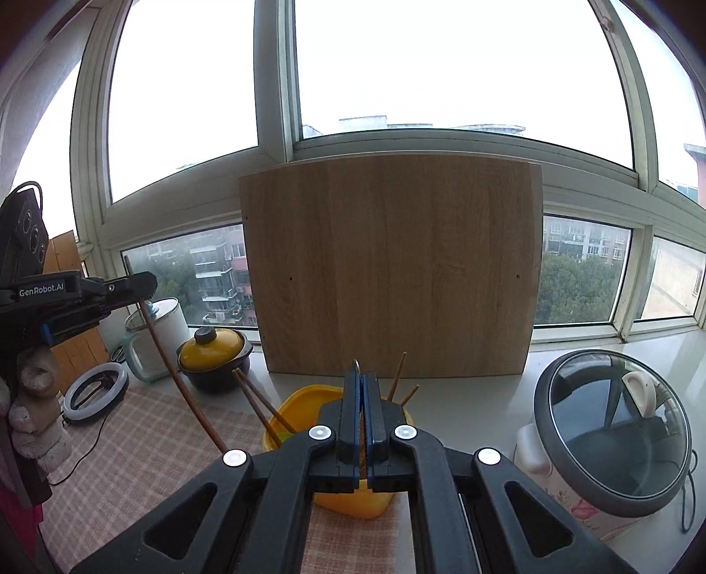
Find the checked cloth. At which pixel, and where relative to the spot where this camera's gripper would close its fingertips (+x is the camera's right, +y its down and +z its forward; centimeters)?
(146, 437), offset (-41.5, 22.4, 24.1)

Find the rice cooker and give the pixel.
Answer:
[618, 446]

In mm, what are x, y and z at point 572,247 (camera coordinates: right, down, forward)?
(520, -139, 485)

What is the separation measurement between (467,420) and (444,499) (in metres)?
0.42

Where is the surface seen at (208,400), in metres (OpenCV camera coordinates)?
(-0.307, 0.197, 0.483)

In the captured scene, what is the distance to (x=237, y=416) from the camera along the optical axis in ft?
1.46

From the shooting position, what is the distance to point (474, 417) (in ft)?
1.34

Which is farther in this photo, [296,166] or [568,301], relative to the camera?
[568,301]

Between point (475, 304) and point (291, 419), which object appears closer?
point (291, 419)

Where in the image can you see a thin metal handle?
(358, 365)

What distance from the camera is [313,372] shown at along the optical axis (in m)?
0.55

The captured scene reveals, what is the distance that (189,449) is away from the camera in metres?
0.36

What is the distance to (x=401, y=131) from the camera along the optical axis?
0.43m

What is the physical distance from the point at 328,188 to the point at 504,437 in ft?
1.66

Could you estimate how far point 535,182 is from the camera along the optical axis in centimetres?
35.9

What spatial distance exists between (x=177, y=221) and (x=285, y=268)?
1.047 feet

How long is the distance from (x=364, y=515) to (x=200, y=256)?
0.69 metres

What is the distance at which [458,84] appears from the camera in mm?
388

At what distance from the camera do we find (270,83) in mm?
368
